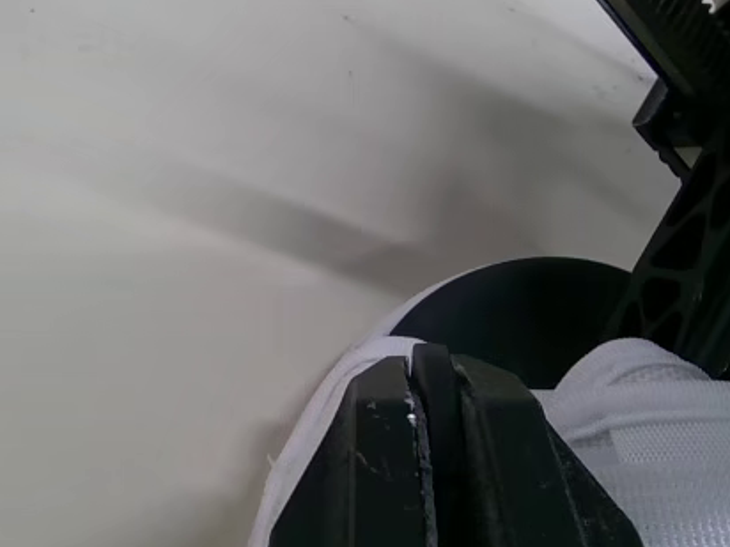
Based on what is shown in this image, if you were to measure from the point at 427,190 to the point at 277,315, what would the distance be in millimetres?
60

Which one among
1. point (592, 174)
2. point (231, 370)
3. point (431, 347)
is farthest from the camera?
point (592, 174)

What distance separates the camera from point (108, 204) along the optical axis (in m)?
0.13

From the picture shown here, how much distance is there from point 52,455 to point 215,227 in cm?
5.6

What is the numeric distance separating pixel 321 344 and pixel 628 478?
64mm

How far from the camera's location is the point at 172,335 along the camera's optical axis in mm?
124

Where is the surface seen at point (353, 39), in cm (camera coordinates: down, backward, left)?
(-6.5, -19.9, 0.3)

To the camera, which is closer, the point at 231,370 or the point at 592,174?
the point at 231,370

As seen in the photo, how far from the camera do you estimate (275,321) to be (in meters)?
0.14

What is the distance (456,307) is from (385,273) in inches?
0.70

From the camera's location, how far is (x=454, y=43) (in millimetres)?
222

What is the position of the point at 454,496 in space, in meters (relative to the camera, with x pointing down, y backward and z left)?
(0.023, -0.072, -0.009)

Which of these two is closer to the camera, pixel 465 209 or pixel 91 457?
pixel 91 457

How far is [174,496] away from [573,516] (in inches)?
2.70

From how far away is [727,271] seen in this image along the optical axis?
0.12 m

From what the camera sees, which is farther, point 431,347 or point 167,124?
point 167,124

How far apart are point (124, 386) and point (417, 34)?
147mm

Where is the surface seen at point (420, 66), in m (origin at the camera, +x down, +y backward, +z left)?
(-0.060, -0.207, -0.016)

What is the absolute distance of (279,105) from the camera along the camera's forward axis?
0.17 metres

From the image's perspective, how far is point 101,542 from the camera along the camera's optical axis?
0.327ft

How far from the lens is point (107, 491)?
0.340ft

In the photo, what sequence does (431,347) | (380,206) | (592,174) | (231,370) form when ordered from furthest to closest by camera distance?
1. (592,174)
2. (380,206)
3. (231,370)
4. (431,347)

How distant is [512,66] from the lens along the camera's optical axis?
0.23m
